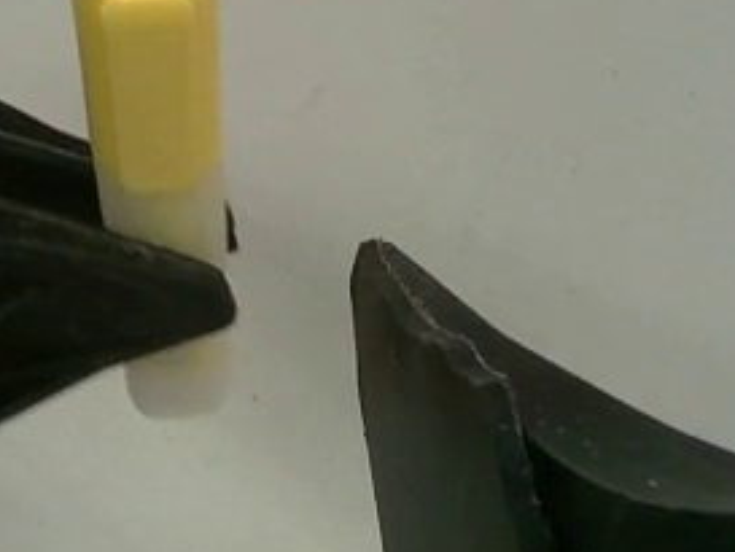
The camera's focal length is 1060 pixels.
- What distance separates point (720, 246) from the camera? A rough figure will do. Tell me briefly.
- About 48 centimeters from the camera.
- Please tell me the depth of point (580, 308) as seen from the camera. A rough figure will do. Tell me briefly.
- 48 centimeters or so.
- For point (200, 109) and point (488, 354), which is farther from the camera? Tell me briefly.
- Point (200, 109) is further.
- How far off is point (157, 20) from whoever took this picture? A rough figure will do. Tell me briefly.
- That's 16 centimeters.
